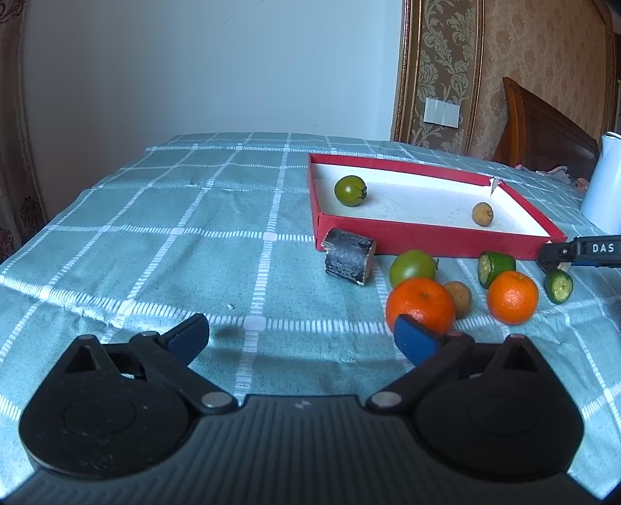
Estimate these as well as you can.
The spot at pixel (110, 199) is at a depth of 0.315 m.
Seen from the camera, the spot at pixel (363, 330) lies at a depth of 0.173 m.
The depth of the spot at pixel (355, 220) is 0.223 m.
